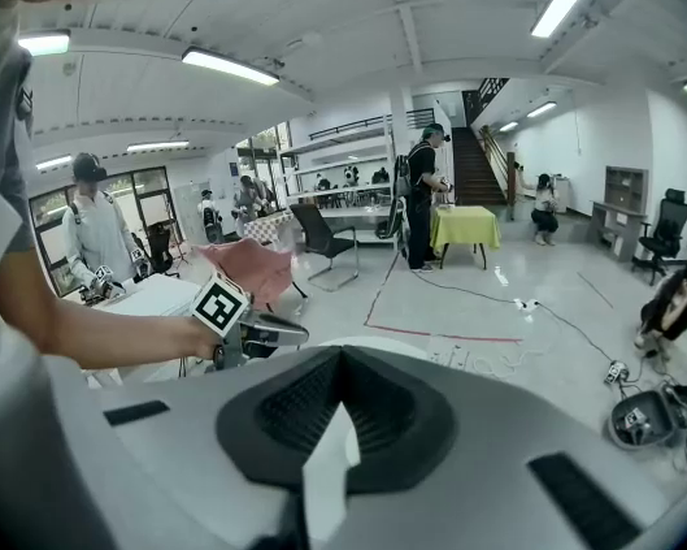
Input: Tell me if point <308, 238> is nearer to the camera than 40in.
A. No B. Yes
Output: A
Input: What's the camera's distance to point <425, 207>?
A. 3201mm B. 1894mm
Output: B
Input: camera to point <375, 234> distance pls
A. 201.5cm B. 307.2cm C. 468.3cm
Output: B
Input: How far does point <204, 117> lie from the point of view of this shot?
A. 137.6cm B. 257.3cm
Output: B
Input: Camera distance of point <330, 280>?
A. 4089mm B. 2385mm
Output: B
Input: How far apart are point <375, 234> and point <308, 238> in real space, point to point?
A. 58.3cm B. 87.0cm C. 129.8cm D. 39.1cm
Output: C
